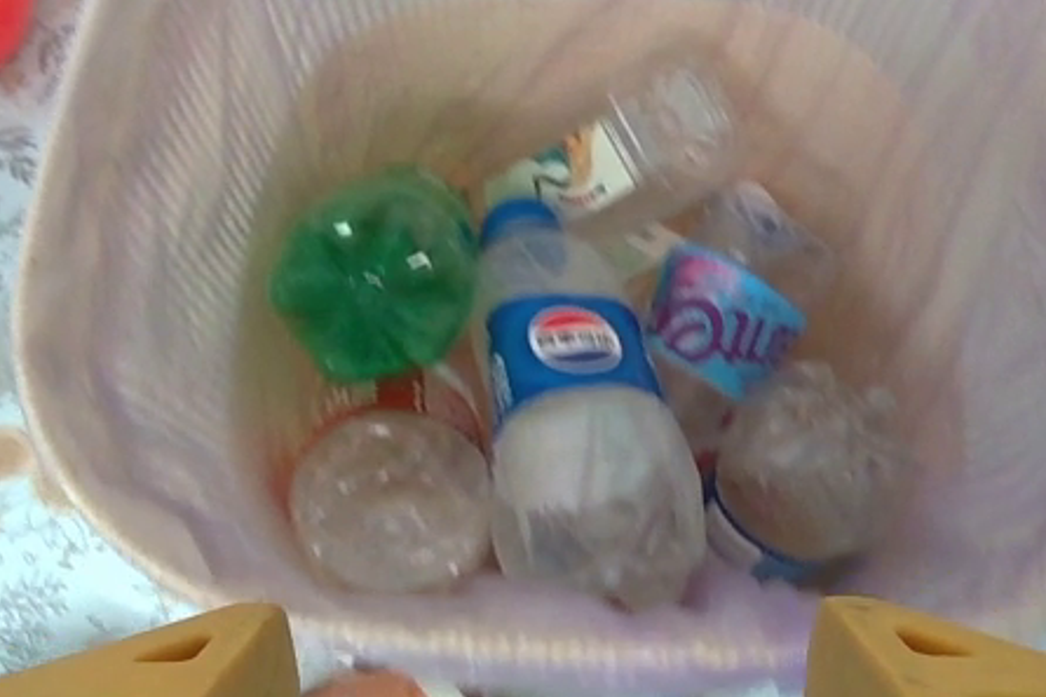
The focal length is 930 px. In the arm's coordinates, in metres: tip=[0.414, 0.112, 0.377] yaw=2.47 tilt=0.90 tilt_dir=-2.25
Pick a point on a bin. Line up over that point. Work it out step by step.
Bin: at (146, 172)
Going straight down, the gripper lands at: (548, 685)
Error right in the image: about -0.099 m
Error up in the image: about 0.120 m
Image right, in the arm's axes = (cos(yaw), sin(yaw)) = (cos(2.47), sin(2.47)) = (-0.783, 0.622)
Image up, in the arm's axes = (-sin(yaw), cos(yaw)) = (-0.622, -0.783)
Move = error right * image right + error up * image up = -0.099 * (-0.783, 0.622) + 0.120 * (-0.622, -0.783) = (0.003, -0.156) m
Target = tip + move = (0.414, 0.112) + (0.003, -0.156) = (0.417, -0.044) m
Distance to move = sqrt(0.003^2 + (-0.156)^2) = 0.156 m
Already lined up (within 0.02 m)? 0.156 >= 0.02, so no
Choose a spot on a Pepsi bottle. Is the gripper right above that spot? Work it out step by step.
Pepsi bottle: at (582, 418)
Going straight down, the gripper lands at: (548, 685)
Error right in the image: about 0.010 m
Error up in the image: about 0.071 m
Image right, in the arm's axes = (cos(yaw), sin(yaw)) = (cos(2.47), sin(2.47)) = (-0.783, 0.622)
Image up, in the arm's axes = (-sin(yaw), cos(yaw)) = (-0.622, -0.783)
Move = error right * image right + error up * image up = 0.010 * (-0.783, 0.622) + 0.071 * (-0.622, -0.783) = (-0.052, -0.049) m
Target = tip + move = (0.414, 0.112) + (-0.052, -0.049) = (0.362, 0.063) m
Distance to move = sqrt((-0.052)^2 + (-0.049)^2) = 0.071 m
Lined up (within 0.02 m)? 0.071 >= 0.02, so no
